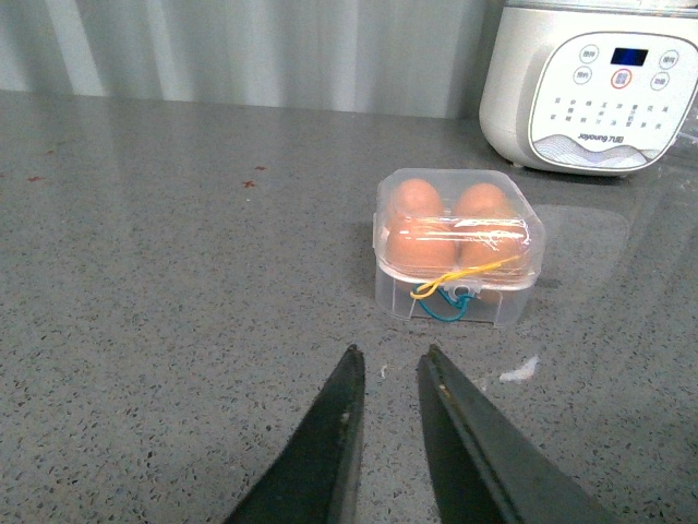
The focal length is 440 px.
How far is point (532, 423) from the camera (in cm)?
21.0
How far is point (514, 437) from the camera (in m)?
0.07
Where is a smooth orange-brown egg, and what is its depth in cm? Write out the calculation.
Position in the image: (420, 248)
Edge pixels: (386, 246), (456, 251)
Size in pixels = √((456 - 386)² + (251 - 246)²) = 70 px
Actual size ≈ 4.1 cm
Depth = focal length × actual size / size in pixels = 440 × 4.1 / 70 = 25.8 cm
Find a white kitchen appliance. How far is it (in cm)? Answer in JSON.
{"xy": [590, 93], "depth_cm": 42.9}
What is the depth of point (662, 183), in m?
0.50
